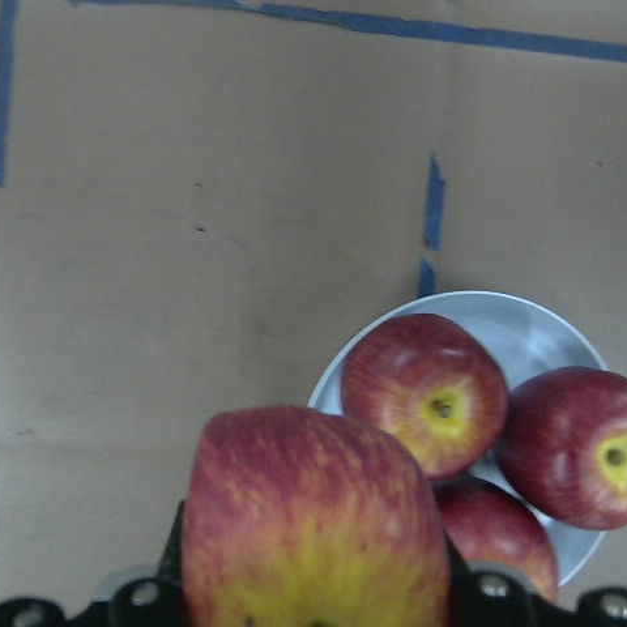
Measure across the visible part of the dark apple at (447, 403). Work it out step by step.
Physical span ≈ 7.3 cm
Edges: (361, 339), (494, 439)
Apparent span = √((494 - 361)² + (439 - 339)²) = 166 px
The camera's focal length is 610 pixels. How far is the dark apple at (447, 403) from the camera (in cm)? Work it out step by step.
Depth = focal length · physical span / apparent span = 610 · 7.3 / 166 = 26.8 cm
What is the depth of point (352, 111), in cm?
32.2
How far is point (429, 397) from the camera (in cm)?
26.2
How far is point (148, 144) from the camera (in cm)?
31.5
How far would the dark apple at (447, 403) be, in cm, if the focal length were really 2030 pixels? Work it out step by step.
Depth = focal length · physical span / apparent span = 2030 · 7.3 / 166 = 89.3 cm
